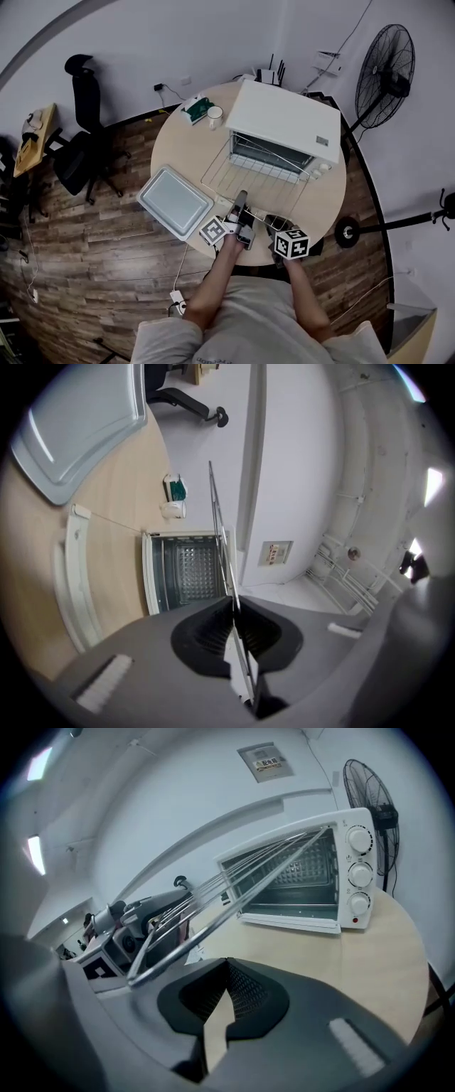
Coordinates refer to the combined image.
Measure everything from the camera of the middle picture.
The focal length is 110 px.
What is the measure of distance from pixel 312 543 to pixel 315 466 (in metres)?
1.25

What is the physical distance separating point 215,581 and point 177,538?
311mm

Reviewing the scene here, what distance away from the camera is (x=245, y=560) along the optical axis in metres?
1.52

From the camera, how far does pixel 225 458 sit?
0.95 meters

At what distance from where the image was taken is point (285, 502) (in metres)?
1.19

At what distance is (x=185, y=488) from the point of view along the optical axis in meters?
0.47

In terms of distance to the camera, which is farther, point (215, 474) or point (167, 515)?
point (215, 474)

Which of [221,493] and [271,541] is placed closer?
[221,493]

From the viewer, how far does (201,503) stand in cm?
113.6

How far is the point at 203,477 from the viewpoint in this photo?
3.302 ft

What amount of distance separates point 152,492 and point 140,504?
0.305 feet

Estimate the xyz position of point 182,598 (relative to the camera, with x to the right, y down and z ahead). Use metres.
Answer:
(-0.236, 0.260, 0.478)

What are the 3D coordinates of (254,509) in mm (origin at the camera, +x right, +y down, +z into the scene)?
(278, -421, 1180)

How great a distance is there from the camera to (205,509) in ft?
3.87

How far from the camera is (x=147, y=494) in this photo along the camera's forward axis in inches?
10.78

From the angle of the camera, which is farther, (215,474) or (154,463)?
(215,474)

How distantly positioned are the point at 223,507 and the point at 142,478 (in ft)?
3.38

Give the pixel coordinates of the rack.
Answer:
[219,520]
